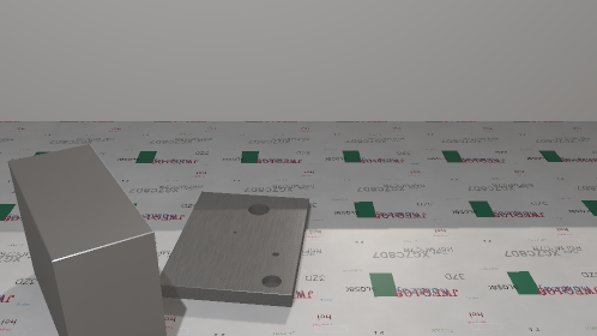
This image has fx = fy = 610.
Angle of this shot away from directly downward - 62°
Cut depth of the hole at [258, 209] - 0.015 m
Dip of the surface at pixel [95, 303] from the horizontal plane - 90°
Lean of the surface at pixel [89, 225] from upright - 90°
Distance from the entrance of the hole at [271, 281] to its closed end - 0.009 m
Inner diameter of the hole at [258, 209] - 0.028 m
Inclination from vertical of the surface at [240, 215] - 90°
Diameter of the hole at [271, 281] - 0.022 m
